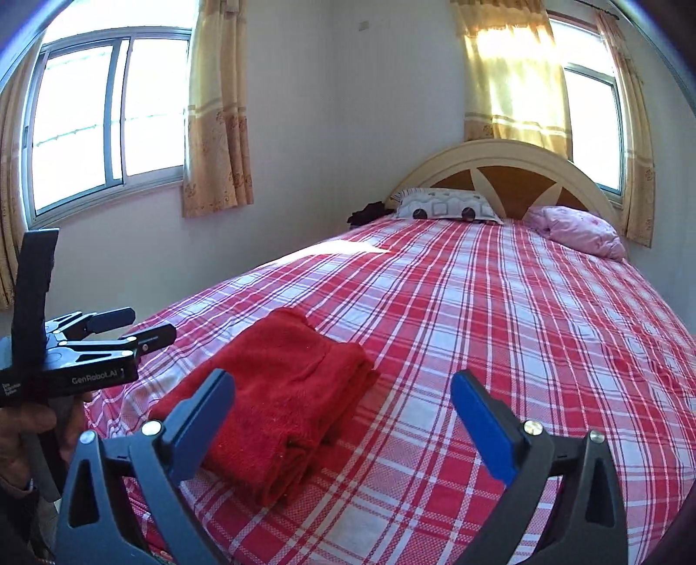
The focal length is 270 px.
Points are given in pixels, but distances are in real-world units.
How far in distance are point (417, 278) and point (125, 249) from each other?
4.104 ft

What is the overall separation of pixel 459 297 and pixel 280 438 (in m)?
0.455

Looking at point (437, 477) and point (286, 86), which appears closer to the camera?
point (437, 477)

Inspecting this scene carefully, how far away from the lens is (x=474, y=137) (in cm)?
138.1

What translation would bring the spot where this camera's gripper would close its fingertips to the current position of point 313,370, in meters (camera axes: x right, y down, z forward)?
(-0.032, 0.047, 0.164)

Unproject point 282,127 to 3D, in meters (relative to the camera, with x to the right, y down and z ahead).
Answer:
(-0.390, -1.133, 1.497)

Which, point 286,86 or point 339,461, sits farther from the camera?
point 286,86

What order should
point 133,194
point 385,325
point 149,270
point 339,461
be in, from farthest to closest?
1. point 149,270
2. point 133,194
3. point 385,325
4. point 339,461

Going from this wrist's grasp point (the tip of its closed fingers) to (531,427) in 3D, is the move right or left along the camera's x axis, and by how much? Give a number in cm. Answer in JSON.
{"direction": "right", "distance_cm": 6.1}

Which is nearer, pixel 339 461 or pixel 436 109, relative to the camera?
pixel 339 461

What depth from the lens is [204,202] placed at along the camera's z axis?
3.803ft

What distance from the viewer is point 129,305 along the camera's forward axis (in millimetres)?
1005

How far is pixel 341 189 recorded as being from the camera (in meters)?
2.102

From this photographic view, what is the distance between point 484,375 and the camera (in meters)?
0.320

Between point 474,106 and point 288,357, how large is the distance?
6.238 ft

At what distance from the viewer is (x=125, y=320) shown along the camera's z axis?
20.3 centimetres

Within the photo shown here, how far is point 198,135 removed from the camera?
100.7 cm

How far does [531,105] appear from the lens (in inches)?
41.35

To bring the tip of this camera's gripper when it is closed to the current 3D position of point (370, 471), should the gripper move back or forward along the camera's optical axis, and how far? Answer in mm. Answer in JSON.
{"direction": "forward", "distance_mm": 84}

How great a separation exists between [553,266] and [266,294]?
2.995 ft

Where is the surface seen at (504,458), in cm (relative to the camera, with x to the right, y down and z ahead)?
(5.2, 5.1, 6.0)

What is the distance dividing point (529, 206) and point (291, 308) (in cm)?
169.6

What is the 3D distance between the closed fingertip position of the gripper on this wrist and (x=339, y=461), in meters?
0.157

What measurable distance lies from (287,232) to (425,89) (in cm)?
148.4

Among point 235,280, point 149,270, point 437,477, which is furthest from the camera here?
point 149,270

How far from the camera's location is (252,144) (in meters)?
1.360

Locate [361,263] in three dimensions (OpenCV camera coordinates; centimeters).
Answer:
(5.7, -8.9, 71.9)
